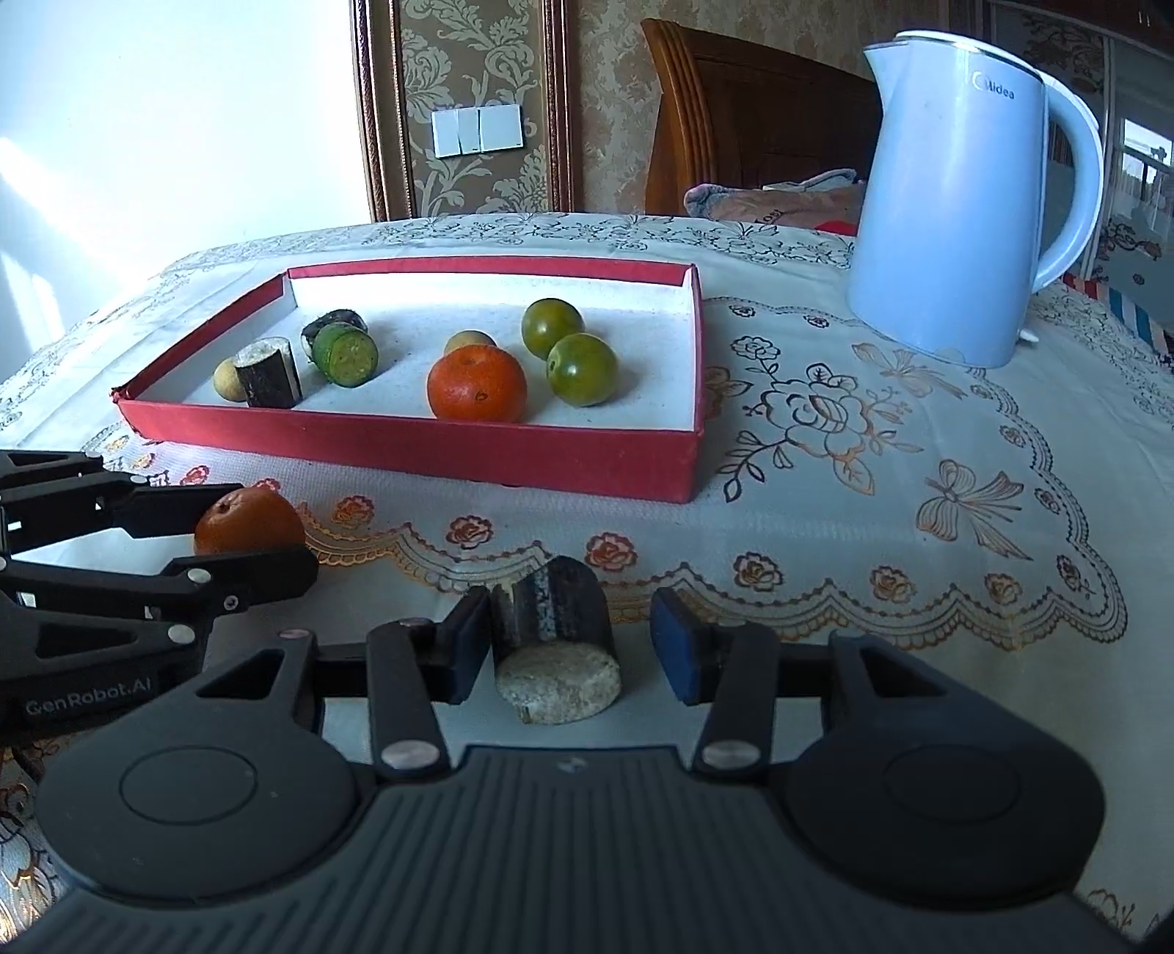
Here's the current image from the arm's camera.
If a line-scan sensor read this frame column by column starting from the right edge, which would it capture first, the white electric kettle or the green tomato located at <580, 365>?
the white electric kettle

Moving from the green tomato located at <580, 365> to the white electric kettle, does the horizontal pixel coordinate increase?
yes

